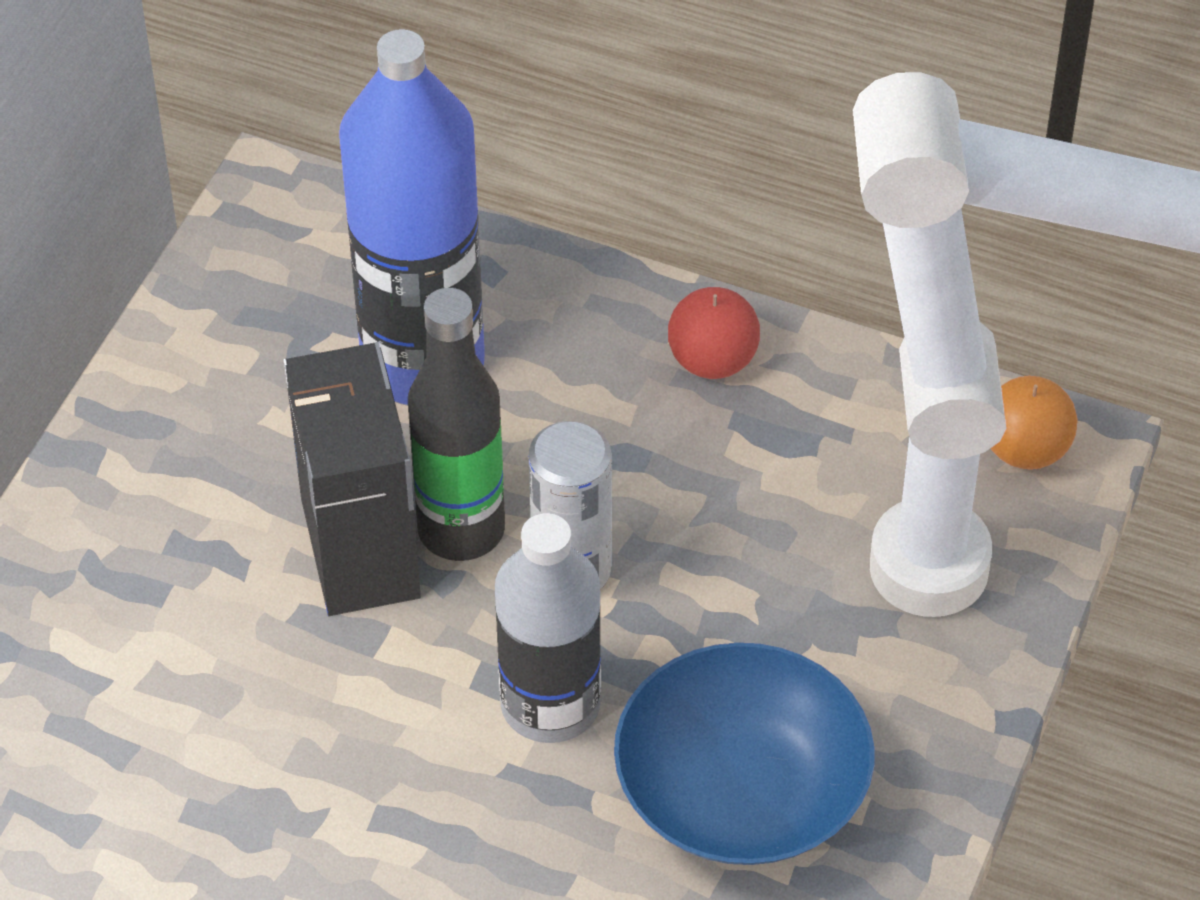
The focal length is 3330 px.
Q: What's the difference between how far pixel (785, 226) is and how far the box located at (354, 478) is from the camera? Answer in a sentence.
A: Pixel (785, 226) sits 142cm further back.
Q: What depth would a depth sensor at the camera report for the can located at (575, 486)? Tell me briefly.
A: Roughly 213cm from the viewpoint.
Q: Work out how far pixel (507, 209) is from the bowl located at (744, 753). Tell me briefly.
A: 148cm
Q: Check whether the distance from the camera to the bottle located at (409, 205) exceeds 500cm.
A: No.
